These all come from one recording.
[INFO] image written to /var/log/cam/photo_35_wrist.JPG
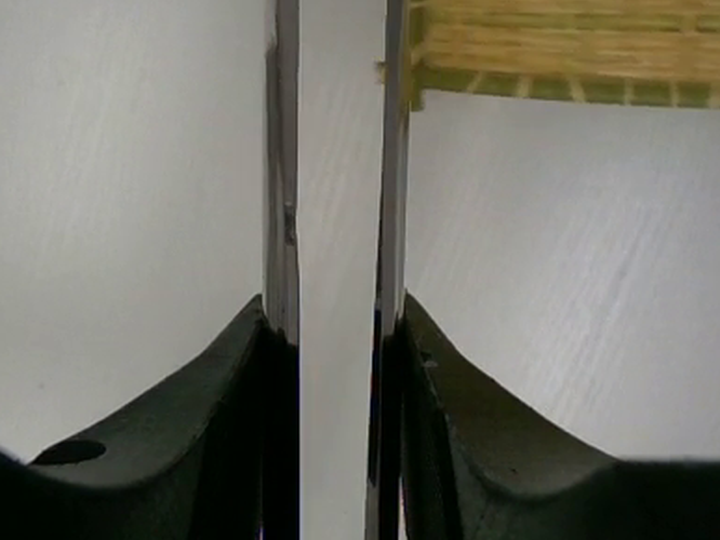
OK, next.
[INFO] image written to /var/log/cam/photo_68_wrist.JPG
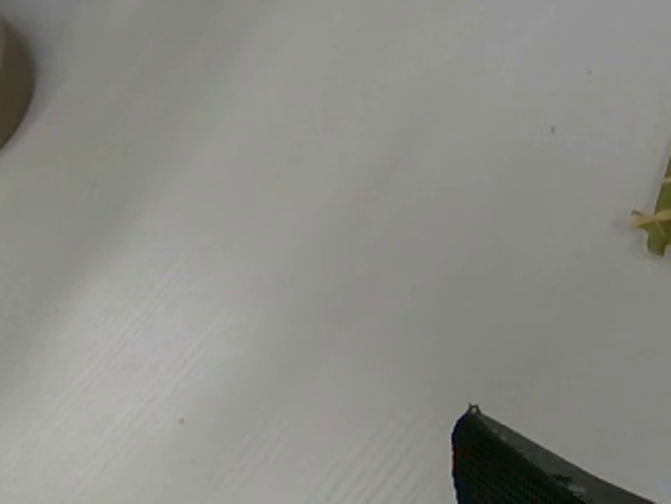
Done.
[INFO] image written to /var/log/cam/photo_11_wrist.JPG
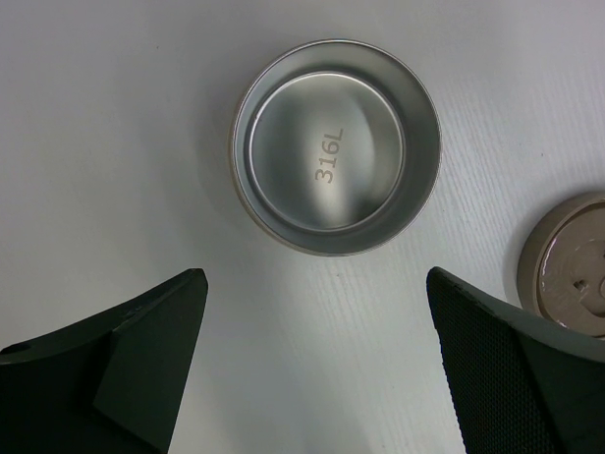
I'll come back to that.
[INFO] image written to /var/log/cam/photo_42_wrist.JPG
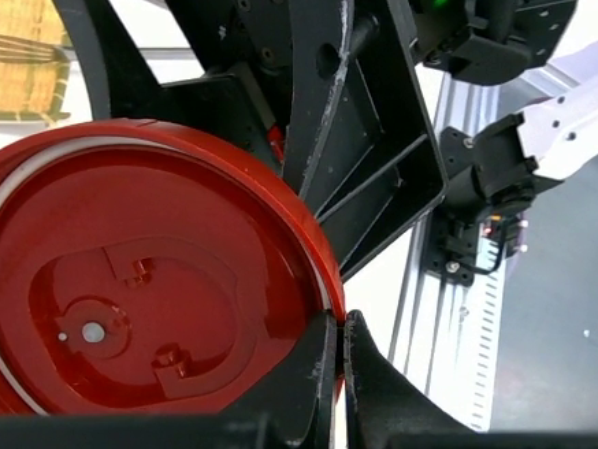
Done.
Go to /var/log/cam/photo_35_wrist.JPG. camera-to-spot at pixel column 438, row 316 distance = 31.5 cm.
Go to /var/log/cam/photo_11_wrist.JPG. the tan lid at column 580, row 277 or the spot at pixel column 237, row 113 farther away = The tan lid at column 580, row 277.
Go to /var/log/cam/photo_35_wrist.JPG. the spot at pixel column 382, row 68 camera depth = 29.0 cm.
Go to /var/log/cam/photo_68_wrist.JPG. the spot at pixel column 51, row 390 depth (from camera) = 44.3 cm.
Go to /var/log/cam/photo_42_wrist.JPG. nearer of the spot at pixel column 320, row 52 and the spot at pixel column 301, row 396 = The spot at pixel column 301, row 396.
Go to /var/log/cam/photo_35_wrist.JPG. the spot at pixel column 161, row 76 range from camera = 30.8 cm.
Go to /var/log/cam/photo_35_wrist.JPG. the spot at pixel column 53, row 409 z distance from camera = 36.8 cm.
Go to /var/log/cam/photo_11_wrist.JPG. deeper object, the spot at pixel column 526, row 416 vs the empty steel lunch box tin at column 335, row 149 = The empty steel lunch box tin at column 335, row 149.
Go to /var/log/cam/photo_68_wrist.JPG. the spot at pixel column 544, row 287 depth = 40.0 cm.
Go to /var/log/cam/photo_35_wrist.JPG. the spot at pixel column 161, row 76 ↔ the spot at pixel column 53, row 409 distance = 17.6 cm.
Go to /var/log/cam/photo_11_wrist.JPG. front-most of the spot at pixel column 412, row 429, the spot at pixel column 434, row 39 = The spot at pixel column 434, row 39.
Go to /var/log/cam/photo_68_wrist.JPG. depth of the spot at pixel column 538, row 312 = 39.6 cm.
